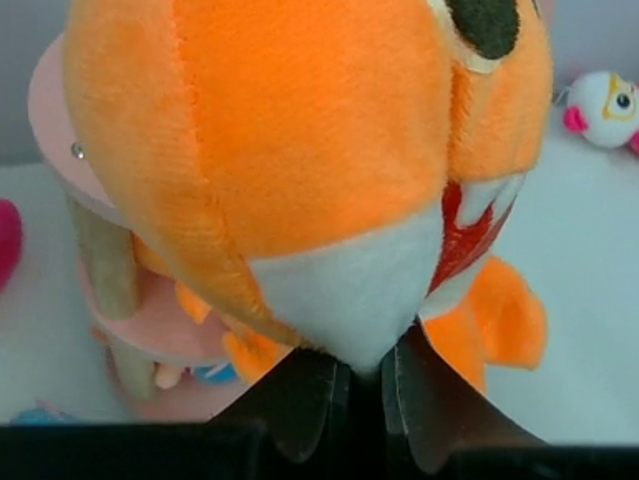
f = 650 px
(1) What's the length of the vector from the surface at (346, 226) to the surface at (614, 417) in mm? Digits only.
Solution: 707
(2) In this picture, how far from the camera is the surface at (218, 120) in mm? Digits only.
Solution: 88
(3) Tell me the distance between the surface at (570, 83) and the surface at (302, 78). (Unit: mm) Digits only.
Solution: 1008
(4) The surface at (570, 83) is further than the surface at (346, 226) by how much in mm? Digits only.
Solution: 896
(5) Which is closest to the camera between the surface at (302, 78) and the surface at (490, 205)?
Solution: surface at (302, 78)
